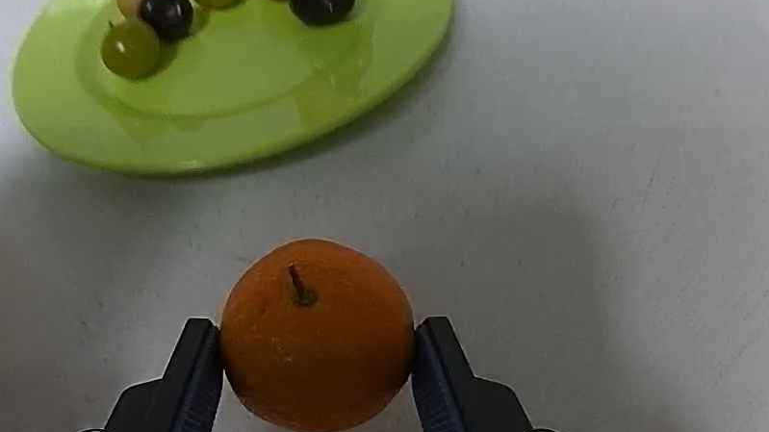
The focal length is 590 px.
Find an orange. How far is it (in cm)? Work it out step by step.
Position in the image: (316, 321)
Opposite edges: (220, 336), (413, 336)
Apparent size = 413 − 220 = 193 px
Actual size ≈ 3.7 cm
Distance from the camera = focal length × actual size ÷ apparent size = 590 × 3.7 ÷ 193 = 11.3 cm
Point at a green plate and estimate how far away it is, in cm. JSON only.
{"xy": [257, 83], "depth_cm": 25.3}
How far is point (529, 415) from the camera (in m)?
0.151
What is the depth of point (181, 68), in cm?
27.0
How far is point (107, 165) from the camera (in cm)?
21.6
